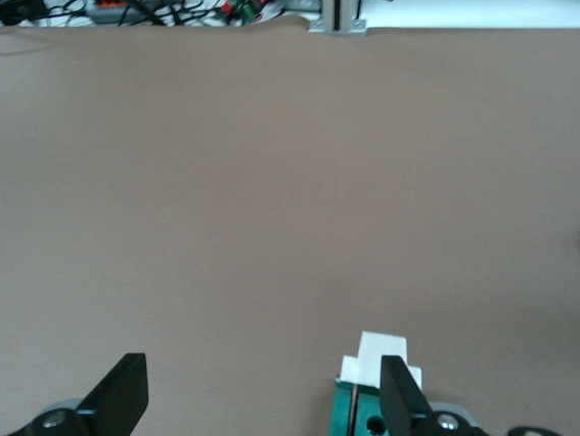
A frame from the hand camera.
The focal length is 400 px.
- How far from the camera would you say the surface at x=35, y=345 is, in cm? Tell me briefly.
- Somewhere near 25.8cm.
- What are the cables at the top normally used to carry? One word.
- Electricity
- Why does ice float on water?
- Ice floats because it is less dense than liquid water.
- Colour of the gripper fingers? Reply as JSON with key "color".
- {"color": "black"}
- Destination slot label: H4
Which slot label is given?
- Slot H4
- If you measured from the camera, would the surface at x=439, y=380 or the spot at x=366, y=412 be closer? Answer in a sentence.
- The nearer one is the spot at x=366, y=412.
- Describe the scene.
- A mostly empty, brownish-beige surface fills the view, with a teal and white object at the bottom, partly behind a gripper finger. Two gripper fingers reach in from the lower edge. Along the top edge there are tangled cables and a metal post.
